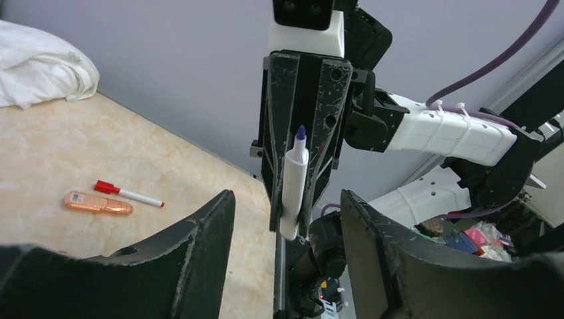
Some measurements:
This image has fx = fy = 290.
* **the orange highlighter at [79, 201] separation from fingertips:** 37.8 cm
